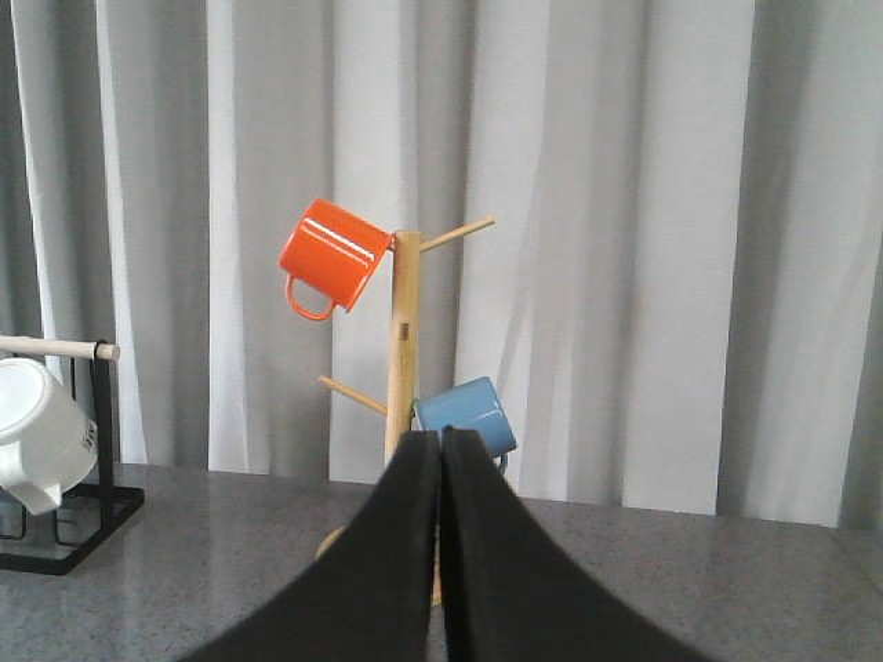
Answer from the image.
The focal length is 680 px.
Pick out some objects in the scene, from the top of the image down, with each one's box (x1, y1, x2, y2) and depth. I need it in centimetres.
white curtain: [0, 0, 883, 527]; 66.2 cm
orange mug: [279, 200, 393, 320]; 49.7 cm
wooden mug tree: [319, 217, 494, 463]; 51.9 cm
black metal rack: [0, 341, 145, 575]; 58.0 cm
white mug: [0, 357, 97, 514]; 53.1 cm
blue mug: [414, 377, 517, 462]; 54.4 cm

